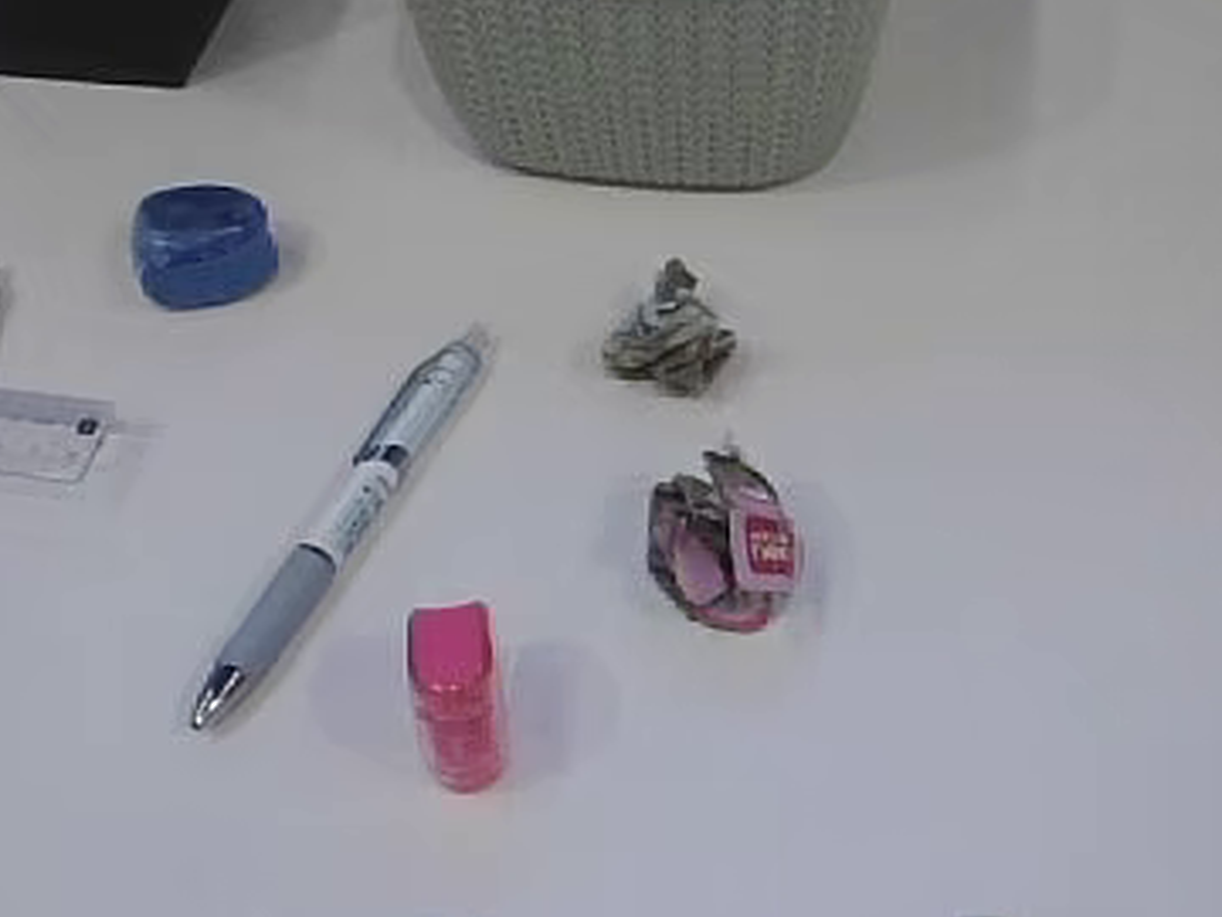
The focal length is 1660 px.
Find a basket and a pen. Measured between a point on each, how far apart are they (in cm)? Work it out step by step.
Basket: at (656, 28), depth ≈ 47.3 cm
Pen: at (429, 399), depth ≈ 46.1 cm
Difference across the image ≈ 12.3 cm
Depth difference = 47.3 − 46.1 = 1.2 cm
Distance = √(difference across the image² + depth difference²) = √(12.3² + 1.2²) = 12.4 cm
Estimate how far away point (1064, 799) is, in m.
0.39
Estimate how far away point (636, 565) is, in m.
0.43
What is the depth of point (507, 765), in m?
0.40
